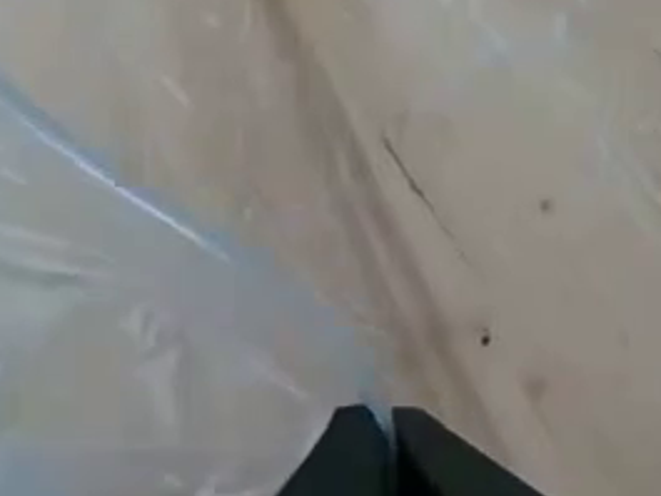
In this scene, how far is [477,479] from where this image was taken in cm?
7.9

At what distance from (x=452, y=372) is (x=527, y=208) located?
4.0cm

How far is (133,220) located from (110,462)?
0.199 feet

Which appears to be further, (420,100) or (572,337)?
(420,100)

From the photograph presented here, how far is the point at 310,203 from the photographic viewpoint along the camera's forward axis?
0.607 ft

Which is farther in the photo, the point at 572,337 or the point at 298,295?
the point at 298,295

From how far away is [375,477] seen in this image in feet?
0.261

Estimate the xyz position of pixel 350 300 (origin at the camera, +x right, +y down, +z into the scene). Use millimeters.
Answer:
(4, 11, 169)

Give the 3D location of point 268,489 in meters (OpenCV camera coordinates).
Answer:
(-0.012, 0.046, 0.151)

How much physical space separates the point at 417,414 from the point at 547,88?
0.109m

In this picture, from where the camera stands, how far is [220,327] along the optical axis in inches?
6.82

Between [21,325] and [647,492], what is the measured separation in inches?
5.46

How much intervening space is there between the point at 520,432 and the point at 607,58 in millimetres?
90

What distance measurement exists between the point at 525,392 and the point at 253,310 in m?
0.060

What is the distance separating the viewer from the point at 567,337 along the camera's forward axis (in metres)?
0.152

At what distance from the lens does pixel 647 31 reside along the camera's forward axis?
0.612 feet

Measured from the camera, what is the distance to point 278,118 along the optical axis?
0.201 metres

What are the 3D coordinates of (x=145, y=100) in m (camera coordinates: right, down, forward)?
(-0.049, -0.039, 0.217)

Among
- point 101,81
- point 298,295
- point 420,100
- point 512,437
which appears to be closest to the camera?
point 512,437

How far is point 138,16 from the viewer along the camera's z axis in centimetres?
23.7

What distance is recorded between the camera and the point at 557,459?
140mm

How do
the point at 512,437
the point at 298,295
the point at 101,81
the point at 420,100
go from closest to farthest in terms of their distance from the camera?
the point at 512,437 → the point at 298,295 → the point at 420,100 → the point at 101,81

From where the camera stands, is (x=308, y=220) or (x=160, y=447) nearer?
(x=160, y=447)
